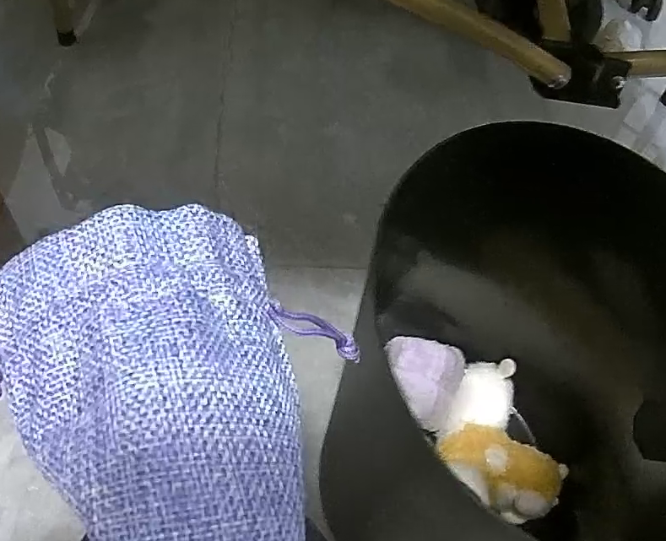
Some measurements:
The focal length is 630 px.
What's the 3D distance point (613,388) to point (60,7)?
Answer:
0.703 m
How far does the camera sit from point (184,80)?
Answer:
0.691 m
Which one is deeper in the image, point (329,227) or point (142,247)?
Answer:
point (329,227)
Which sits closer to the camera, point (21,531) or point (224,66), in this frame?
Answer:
point (21,531)
